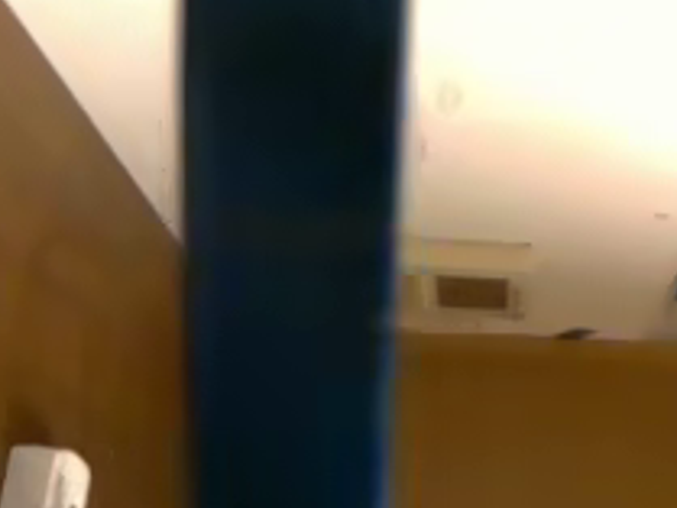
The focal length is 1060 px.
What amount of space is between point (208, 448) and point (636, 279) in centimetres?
75.4

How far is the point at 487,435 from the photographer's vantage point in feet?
2.959

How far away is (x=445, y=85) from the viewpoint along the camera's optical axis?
53.1 cm

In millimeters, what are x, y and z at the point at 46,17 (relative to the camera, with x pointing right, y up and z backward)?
(-139, 113, -504)

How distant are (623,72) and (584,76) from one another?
0.060 ft

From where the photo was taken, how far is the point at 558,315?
855 mm

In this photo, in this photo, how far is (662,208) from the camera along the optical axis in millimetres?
657

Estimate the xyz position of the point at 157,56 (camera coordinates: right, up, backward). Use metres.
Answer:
(-0.090, 0.098, -0.527)

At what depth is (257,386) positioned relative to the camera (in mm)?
55

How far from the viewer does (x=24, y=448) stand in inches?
20.60

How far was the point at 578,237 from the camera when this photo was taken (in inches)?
27.85

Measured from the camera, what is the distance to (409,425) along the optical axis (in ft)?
2.981

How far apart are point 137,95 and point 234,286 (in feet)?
1.751

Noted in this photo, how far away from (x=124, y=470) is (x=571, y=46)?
1.288ft

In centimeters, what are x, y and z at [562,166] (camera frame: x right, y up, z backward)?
(12.8, 5.0, -61.0)

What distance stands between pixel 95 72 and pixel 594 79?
254 millimetres

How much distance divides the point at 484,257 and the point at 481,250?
0.014m

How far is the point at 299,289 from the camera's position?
0.054 meters
